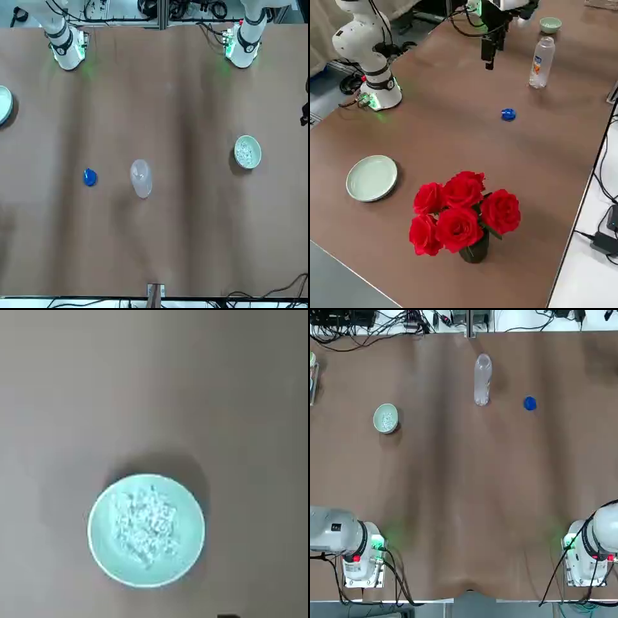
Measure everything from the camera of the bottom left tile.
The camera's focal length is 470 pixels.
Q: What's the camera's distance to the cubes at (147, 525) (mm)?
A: 576 millimetres
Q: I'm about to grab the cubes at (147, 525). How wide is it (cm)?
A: 7.7 centimetres
